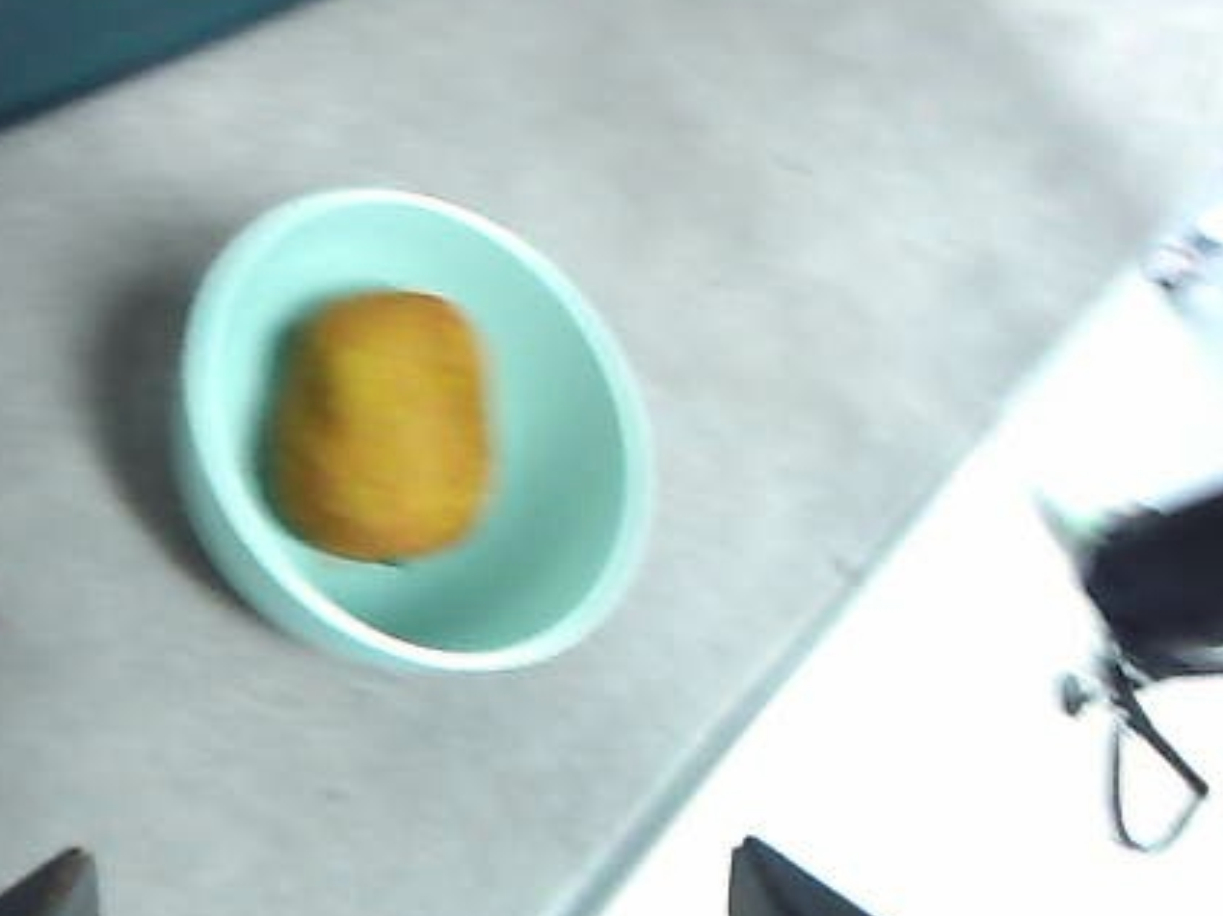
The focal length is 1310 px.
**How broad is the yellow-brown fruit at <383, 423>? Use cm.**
~5.5 cm

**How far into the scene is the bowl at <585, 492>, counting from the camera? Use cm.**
~33.6 cm

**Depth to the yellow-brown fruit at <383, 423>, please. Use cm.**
~31.6 cm

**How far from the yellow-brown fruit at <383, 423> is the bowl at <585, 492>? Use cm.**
~5.7 cm

